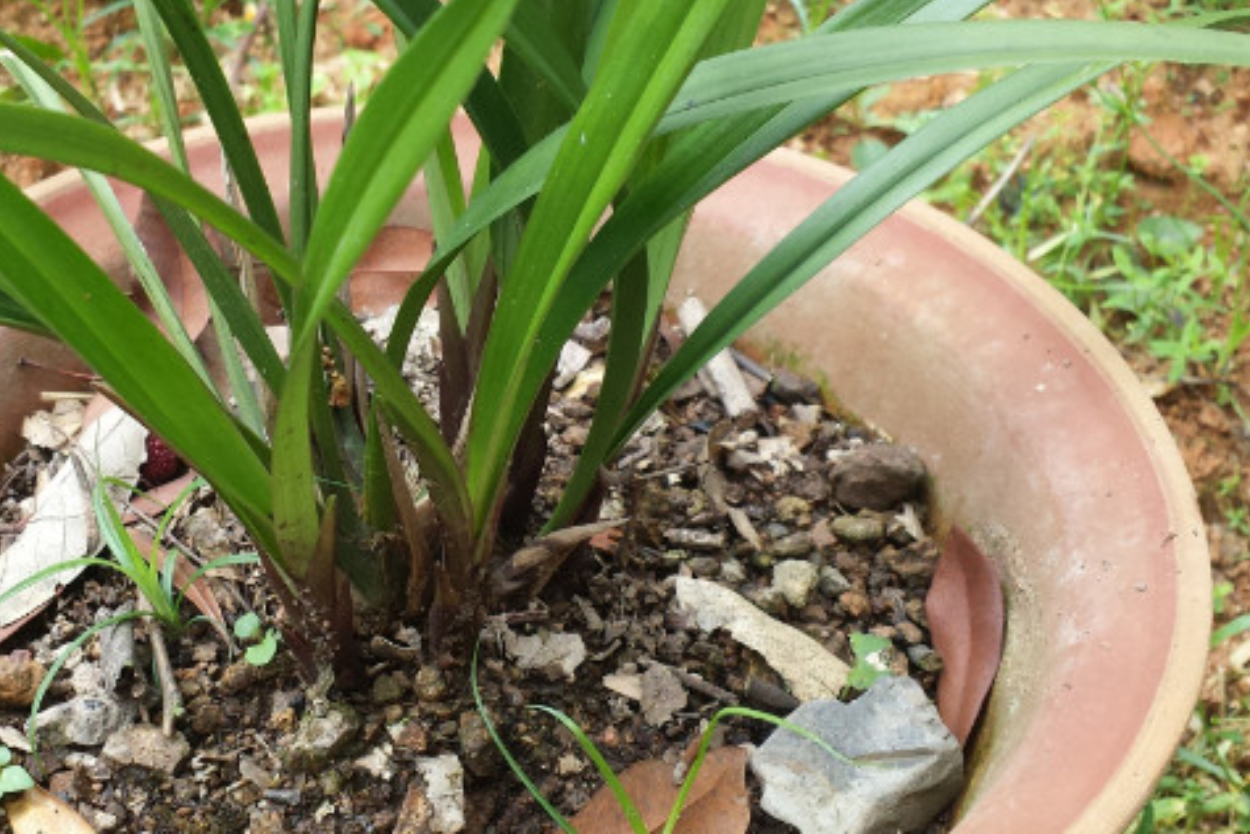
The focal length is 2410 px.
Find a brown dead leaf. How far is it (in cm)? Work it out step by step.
Position in the image: (964, 630)
Opposite edges: (961, 530), (961, 743)
Size in pixels = 743 − 530 = 213 px
Actual size ≈ 5.9 cm
Depth = focal length × actual size / size in pixels = 2410 × 5.9 / 213 = 66.8 cm
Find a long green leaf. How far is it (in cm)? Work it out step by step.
Position in the image: (864, 214)
Opposite edges: (622, 424), (1106, 67)
Size in pixels = √((1106 − 622)² + (424 − 67)²) = 601 px
Actual size ≈ 15.0 cm
Depth = focal length × actual size / size in pixels = 2410 × 15.0 / 601 = 60.1 cm
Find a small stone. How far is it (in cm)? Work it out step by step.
Position in the image: (877, 477)
Opposite edges: (832, 482), (925, 469)
Size in pixels = √((925 − 832)² + (482 − 469)²) = 94 px
Actual size ≈ 2.7 cm
Depth = focal length × actual size / size in pixels = 2410 × 2.7 / 94 = 69.2 cm
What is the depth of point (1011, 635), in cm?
65.6
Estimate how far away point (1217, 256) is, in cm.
94.0
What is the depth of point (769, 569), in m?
0.706
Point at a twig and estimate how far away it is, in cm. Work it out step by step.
Position in the image: (161, 666)
Opposite edges: (140, 590), (172, 732)
Size in pixels = √((172 − 140)² + (732 − 590)²) = 146 px
Actual size ≈ 4.0 cm
Depth = focal length × actual size / size in pixels = 2410 × 4.0 / 146 = 66.0 cm
